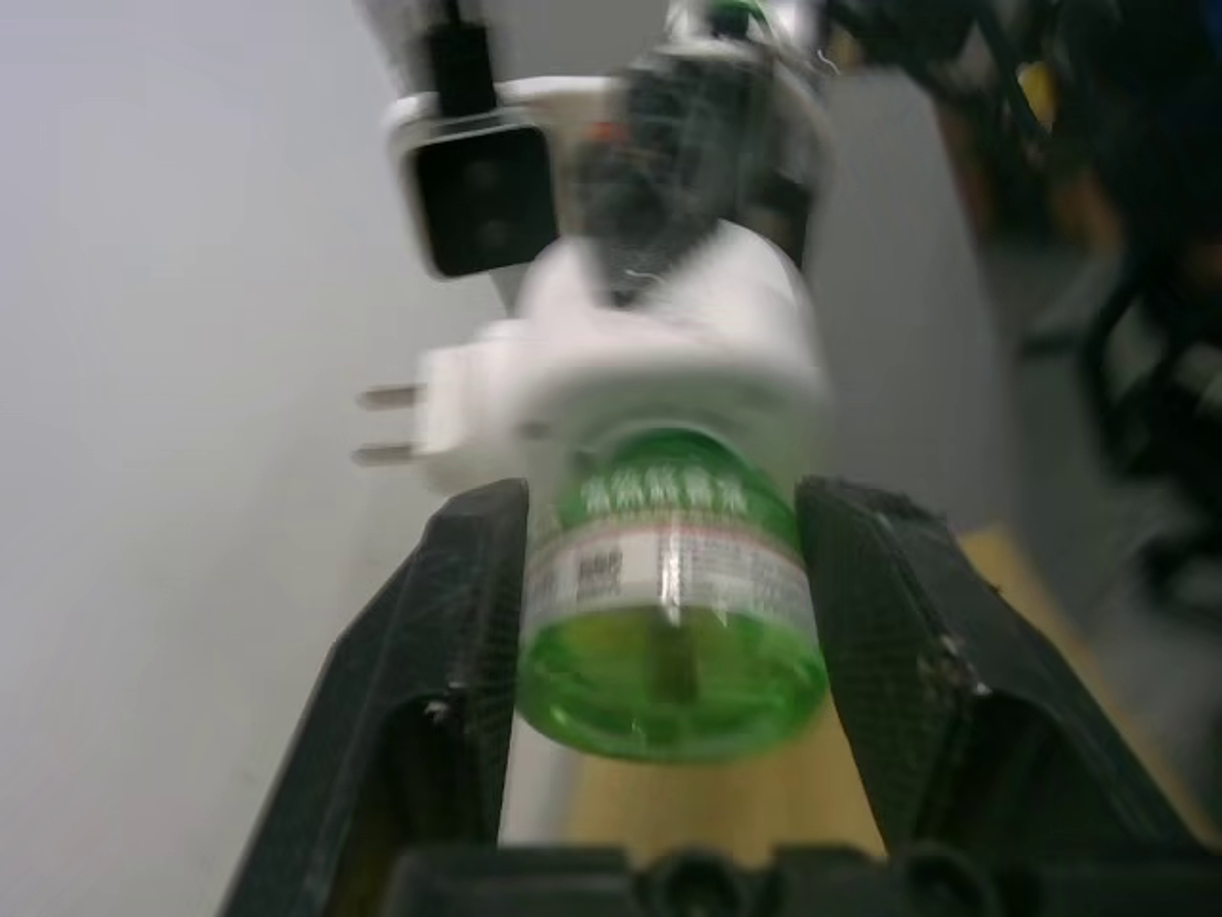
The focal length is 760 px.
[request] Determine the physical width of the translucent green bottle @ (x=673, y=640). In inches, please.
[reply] I'd put it at 1.3in.
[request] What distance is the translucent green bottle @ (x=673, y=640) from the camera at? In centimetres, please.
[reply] Roughly 8.1cm from the viewpoint.
